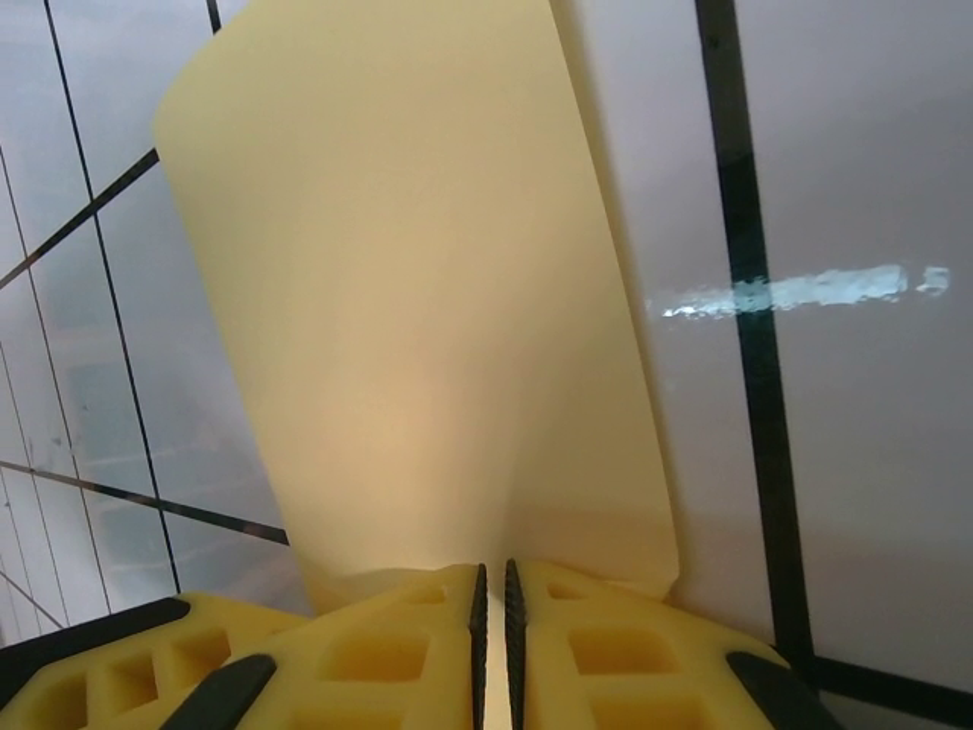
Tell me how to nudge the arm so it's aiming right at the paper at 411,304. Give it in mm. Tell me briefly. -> Shift it 15mm left and 38mm up.
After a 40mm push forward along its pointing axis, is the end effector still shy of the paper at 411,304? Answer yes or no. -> no
